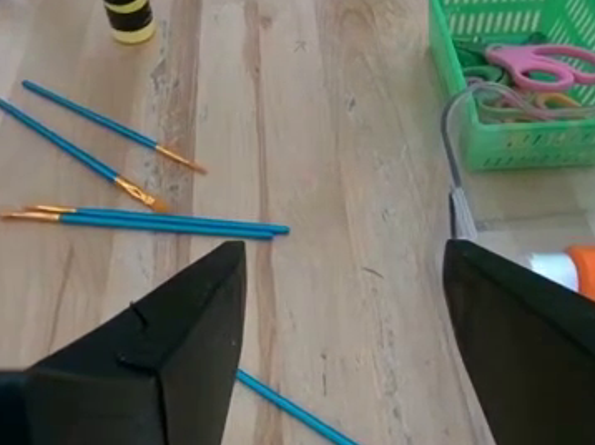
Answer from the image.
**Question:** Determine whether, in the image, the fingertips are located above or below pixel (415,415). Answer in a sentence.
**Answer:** The fingertips appear above pixel (415,415) in the image.

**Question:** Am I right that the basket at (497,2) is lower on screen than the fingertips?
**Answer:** No.

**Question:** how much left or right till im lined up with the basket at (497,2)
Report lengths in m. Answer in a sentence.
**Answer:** Taken left-right from the claw, the basket at (497,2) is located 0.141 m right.

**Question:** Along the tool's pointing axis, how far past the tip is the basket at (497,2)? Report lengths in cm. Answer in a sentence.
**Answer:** Depth-wise, along the approach, the basket at (497,2) lies in front of the fingers by 31.7 cm.

